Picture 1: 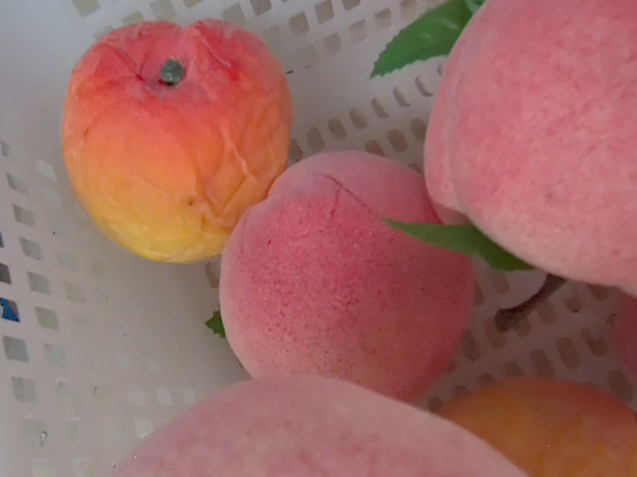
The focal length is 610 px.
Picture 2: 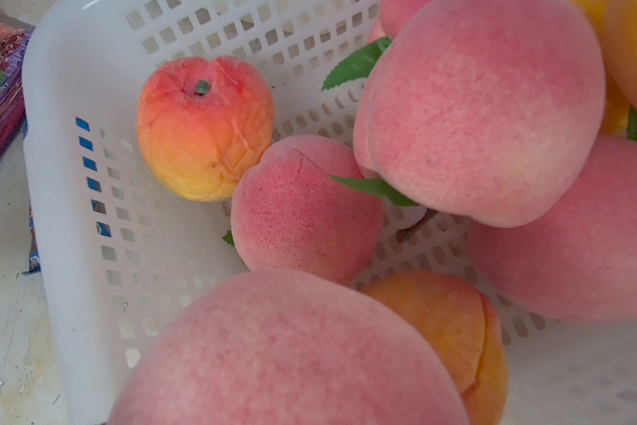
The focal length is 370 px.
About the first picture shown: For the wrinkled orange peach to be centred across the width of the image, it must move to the right.
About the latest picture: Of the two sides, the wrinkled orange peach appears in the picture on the left.
